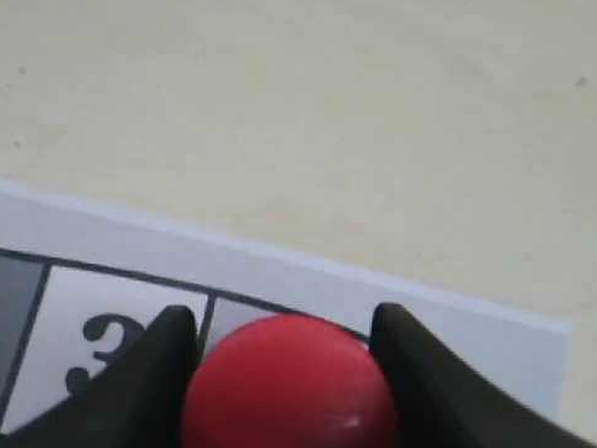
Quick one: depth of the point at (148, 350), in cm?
9.5 cm
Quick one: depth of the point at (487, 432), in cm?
7.4 cm
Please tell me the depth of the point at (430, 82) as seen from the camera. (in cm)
20.1 cm
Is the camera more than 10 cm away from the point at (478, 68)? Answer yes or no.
yes
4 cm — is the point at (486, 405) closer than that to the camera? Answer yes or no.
no
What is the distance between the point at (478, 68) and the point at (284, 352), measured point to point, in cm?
14.5 cm
